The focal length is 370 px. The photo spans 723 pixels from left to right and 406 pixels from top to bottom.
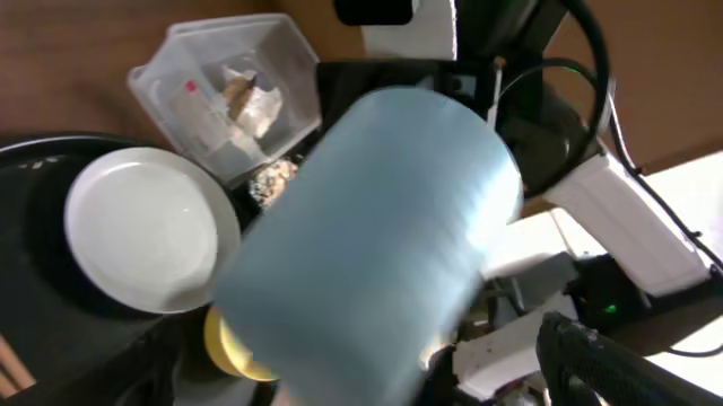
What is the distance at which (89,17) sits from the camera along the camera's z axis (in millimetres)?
444

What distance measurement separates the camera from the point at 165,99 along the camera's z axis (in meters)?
0.445

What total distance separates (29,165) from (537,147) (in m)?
0.431

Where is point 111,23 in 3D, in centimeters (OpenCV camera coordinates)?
(-32.3, -23.3, 46.6)

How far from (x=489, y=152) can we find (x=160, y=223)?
399mm

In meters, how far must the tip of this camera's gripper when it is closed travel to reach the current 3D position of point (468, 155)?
0.060

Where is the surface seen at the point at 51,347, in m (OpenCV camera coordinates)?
(-0.250, 0.116, 0.292)

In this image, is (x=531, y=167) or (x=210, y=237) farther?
(x=210, y=237)

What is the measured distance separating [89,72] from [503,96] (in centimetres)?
44.8

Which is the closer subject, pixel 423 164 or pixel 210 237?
pixel 423 164

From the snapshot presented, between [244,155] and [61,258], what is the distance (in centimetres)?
20.7

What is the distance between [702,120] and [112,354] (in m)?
1.026

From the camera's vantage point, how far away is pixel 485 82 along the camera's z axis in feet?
0.624

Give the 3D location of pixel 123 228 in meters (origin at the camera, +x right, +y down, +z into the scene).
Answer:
(-0.245, 0.025, 0.373)

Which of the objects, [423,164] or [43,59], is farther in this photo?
[43,59]

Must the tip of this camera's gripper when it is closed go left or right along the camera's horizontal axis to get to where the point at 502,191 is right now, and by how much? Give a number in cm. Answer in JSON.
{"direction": "right", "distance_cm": 4.5}

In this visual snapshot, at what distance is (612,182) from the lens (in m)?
0.285

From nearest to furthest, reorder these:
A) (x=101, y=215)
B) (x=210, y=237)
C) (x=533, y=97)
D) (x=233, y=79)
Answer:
(x=533, y=97)
(x=101, y=215)
(x=210, y=237)
(x=233, y=79)

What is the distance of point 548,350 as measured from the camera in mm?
90

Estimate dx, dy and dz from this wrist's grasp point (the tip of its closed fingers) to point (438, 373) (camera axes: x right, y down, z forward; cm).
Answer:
(11.3, 21.6, 44.0)

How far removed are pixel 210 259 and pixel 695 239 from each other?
1.614 feet

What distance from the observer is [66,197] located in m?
0.342

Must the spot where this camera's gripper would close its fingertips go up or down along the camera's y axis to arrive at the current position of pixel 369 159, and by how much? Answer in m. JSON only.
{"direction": "up", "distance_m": 0.046}

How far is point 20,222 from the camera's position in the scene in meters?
0.308

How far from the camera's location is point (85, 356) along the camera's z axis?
1.011 ft

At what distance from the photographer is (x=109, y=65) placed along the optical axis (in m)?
0.439

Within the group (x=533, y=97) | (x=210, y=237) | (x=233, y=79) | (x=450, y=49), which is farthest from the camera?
(x=233, y=79)
